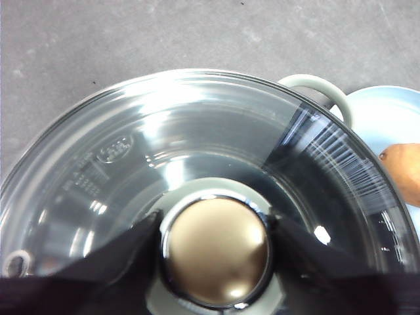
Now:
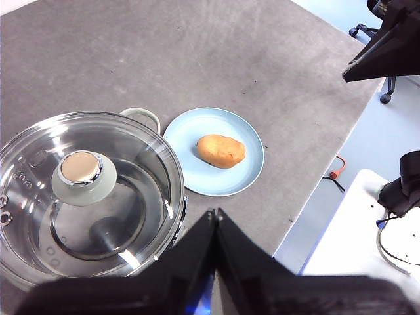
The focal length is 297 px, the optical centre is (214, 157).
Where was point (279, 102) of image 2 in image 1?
out of view
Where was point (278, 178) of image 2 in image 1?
out of view
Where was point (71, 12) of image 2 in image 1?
out of view
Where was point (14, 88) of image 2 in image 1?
[101, 11]
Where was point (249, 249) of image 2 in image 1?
on the gripper
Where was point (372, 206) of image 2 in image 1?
out of view
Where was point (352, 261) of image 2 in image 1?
out of view
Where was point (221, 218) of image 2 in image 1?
on the gripper
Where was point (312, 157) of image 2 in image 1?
out of view
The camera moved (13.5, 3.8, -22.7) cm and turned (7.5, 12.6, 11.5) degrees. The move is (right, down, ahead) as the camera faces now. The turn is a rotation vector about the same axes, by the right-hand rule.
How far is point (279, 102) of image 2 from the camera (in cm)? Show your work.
In image 1: out of view, so can't triangulate
Estimated depth ≈ 70.4 cm
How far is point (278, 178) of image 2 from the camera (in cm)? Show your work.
In image 1: out of view, so can't triangulate
Estimated depth ≈ 59.9 cm
